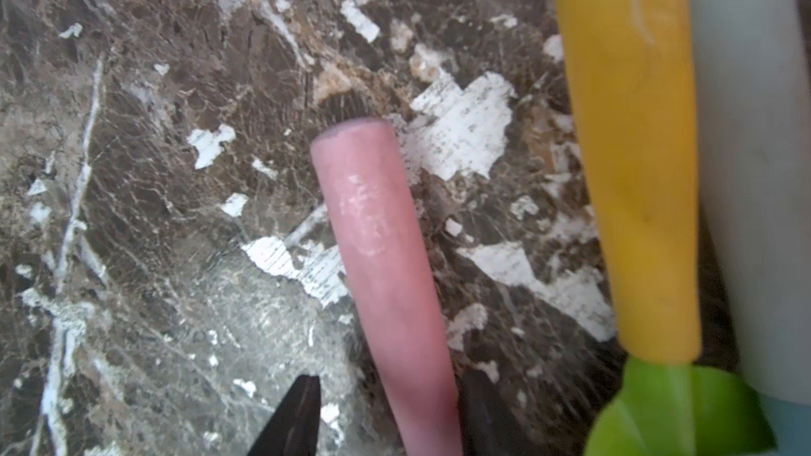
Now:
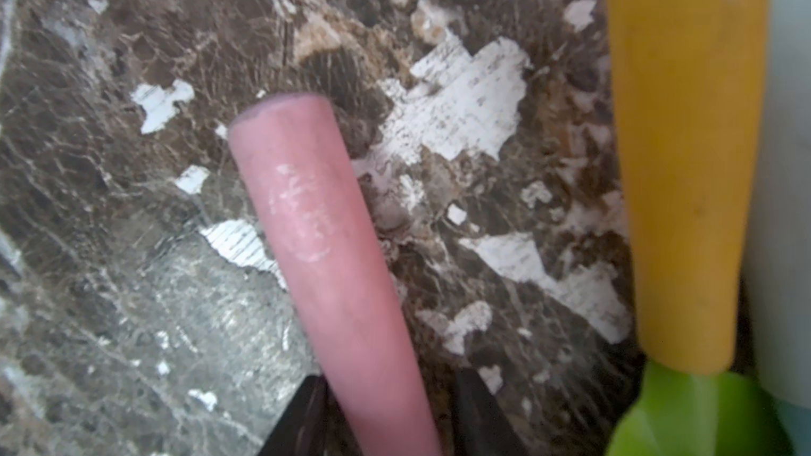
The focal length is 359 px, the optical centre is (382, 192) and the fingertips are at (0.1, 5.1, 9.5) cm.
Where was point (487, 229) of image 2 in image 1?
[480, 239]
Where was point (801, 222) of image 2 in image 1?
[761, 225]
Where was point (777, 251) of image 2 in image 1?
[743, 253]
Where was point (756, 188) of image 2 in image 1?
[706, 197]
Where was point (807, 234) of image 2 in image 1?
[767, 237]
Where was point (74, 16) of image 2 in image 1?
[144, 78]
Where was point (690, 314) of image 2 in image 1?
[654, 311]
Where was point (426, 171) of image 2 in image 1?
[426, 190]
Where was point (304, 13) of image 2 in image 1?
[321, 63]
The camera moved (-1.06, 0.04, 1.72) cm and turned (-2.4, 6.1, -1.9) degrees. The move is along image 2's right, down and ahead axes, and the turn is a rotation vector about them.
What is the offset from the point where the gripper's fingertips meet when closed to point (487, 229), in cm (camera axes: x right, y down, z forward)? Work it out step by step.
Match in image 1: (480, 239)
Lens distortion: small
Without the rotation = (480, 239) rotated by (2.4, -6.1, 1.9) degrees = (438, 225)
Shift in x = 438 − 487 = -49 px
Pixels from centre = 438 − 382 = 56 px
Depth = (focal length × move right − pixels from centre × move ahead) / shift = (359 × (-1.06) − 56 × 1.72) / (-49) = (-380.54 − 96.32) / (-49) = -476.86 / (-49) = 9.7 cm
Right of the camera = (x − centre x) × depth / focal length = (487 − 382) × 9.7 / 359 = 2.8 cm
Down from the camera = (y − centre y) × depth / focal length = (229 − 192) × 9.7 / 359 = 1.0 cm
Offset = (right, down, depth) − fingertips = (2.8, 1.0, 9.7) − (0.1, 5.1, 9.5) = (2.7, -4.1, 0.2) cm
Would closing now pinch that exact spot? no
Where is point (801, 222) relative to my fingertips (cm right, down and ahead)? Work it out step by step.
Match in image 1: (761, 225)
Lens distortion: small
Without the rotation = (761, 225) rotated by (2.4, -6.1, 1.9) degrees = (686, 218)
Shift in x = 686 − 801 = -115 px
Pixels from centre = 686 − 382 = 304 px
Depth = (focal length × move right − pixels from centre × move ahead) / shift = (359 × (-1.06) − 304 × 1.72) / (-115) = (-380.54 − 522.88) / (-115) = -903.42 / (-115) = 7.9 cm
Right of the camera = (x − centre x) × depth / focal length = (801 − 382) × 7.9 / 359 = 9.2 cm
Down from the camera = (y − centre y) × depth / focal length = (222 − 192) × 7.9 / 359 = 0.7 cm
Offset = (right, down, depth) − fingertips = (9.2, 0.7, 7.9) − (0.1, 5.1, 9.5) = (9.1, -4.4, -1.6) cm
Would closing now pinch that exact spot? no
